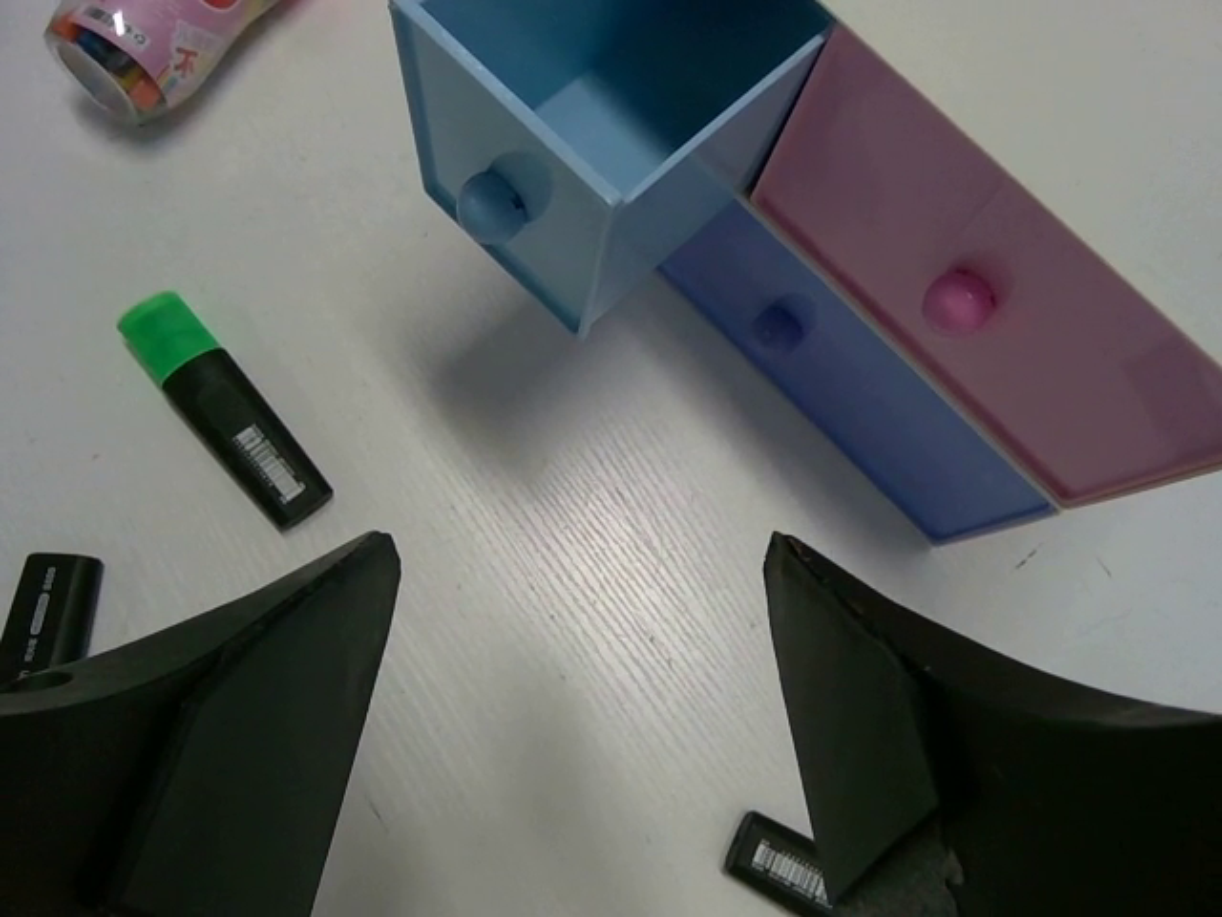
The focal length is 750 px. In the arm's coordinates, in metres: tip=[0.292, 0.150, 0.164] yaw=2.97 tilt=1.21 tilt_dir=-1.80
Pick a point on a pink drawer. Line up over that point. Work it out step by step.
Pink drawer: at (1028, 329)
Where the gripper would land: (537, 630)
Offset right in the picture ≈ 0.127 m
Offset up in the picture ≈ 0.072 m
Picture right, in the arm's axes = (cos(yaw), sin(yaw)) = (cos(2.97), sin(2.97)) = (-0.985, 0.171)
Picture up, in the arm's axes = (-sin(yaw), cos(yaw)) = (-0.171, -0.985)
Move = offset right · picture right + offset up · picture up = 0.127 · (-0.985, 0.171) + 0.072 · (-0.171, -0.985) = (-0.137, -0.049) m
Target = tip + move = (0.292, 0.150) + (-0.137, -0.049) = (0.155, 0.101) m
Length of the move = √((-0.137)² + (-0.049)²) = 0.145 m
Lined up before moving (within 0.02 m)? 0.145 ≥ 0.02, so no
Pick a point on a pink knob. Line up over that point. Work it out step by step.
Pink knob: at (961, 300)
Where the gripper would land: (537, 630)
Offset right in the picture ≈ 0.108 m
Offset up in the picture ≈ 0.080 m
Picture right, in the arm's axes = (cos(yaw), sin(yaw)) = (cos(2.97), sin(2.97)) = (-0.985, 0.171)
Picture up, in the arm's axes = (-sin(yaw), cos(yaw)) = (-0.171, -0.985)
Move = offset right · picture right + offset up · picture up = 0.108 · (-0.985, 0.171) + 0.080 · (-0.171, -0.985) = (-0.120, -0.060) m
Target = tip + move = (0.292, 0.150) + (-0.120, -0.060) = (0.172, 0.090) m
Length of the move = √((-0.120)² + (-0.060)²) = 0.134 m
Lined up before moving (within 0.02 m)? 0.134 ≥ 0.02, so no
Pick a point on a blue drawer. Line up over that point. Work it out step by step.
Blue drawer: at (854, 386)
Where the gripper would land: (537, 630)
Offset right in the picture ≈ 0.116 m
Offset up in the picture ≈ 0.090 m
Picture right, in the arm's axes = (cos(yaw), sin(yaw)) = (cos(2.97), sin(2.97)) = (-0.985, 0.171)
Picture up, in the arm's axes = (-sin(yaw), cos(yaw)) = (-0.171, -0.985)
Move = offset right · picture right + offset up · picture up = 0.116 · (-0.985, 0.171) + 0.090 · (-0.171, -0.985) = (-0.130, -0.069) m
Target = tip + move = (0.292, 0.150) + (-0.130, -0.069) = (0.162, 0.081) m
Length of the move = √((-0.130)² + (-0.069)²) = 0.147 m
Lined up before moving (within 0.02 m)? 0.147 ≥ 0.02, so no
